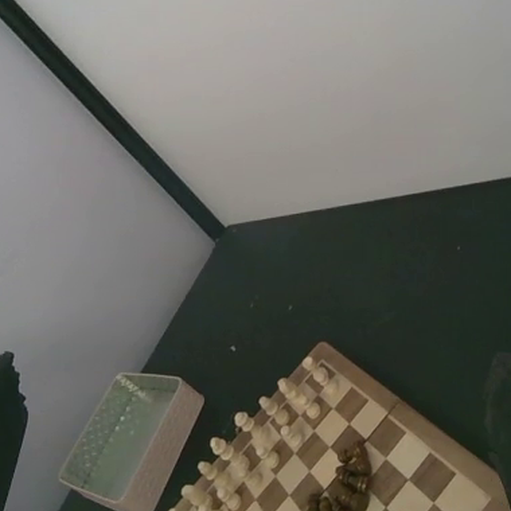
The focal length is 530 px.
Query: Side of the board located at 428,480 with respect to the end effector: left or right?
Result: Right.
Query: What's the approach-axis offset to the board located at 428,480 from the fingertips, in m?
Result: 0.227 m.
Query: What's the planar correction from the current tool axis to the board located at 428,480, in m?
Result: 0.154 m right and 0.337 m down.
